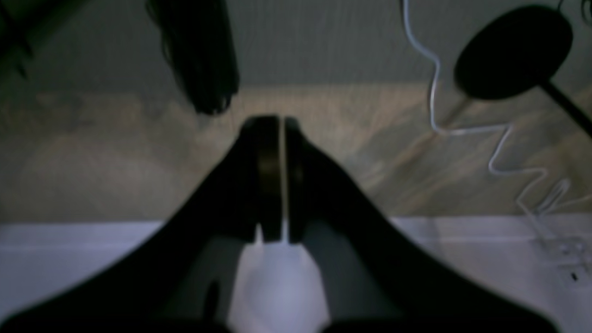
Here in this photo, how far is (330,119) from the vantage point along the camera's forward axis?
0.747m

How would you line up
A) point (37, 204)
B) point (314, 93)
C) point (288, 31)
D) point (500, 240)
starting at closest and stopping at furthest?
1. point (288, 31)
2. point (314, 93)
3. point (37, 204)
4. point (500, 240)

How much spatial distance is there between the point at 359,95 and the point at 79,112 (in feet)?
2.115

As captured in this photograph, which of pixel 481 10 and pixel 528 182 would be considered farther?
pixel 528 182

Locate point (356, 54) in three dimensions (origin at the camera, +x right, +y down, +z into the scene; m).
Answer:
(0.121, -0.229, 0.608)

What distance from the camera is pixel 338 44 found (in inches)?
23.07

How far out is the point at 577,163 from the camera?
3.224 feet

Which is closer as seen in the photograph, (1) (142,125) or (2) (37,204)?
(1) (142,125)

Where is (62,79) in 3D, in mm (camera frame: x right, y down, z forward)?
(-484, -181, 582)

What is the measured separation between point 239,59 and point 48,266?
100.5 centimetres

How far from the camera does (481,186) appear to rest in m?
1.043

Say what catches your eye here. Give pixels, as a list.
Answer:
- white cord (434, 84)

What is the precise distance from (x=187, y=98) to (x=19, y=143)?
0.463 meters

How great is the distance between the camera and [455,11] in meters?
0.555

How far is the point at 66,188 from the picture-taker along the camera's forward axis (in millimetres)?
847

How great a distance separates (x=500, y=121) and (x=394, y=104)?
0.311m

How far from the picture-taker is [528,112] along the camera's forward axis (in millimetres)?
789

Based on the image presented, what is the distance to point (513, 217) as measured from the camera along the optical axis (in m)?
1.240
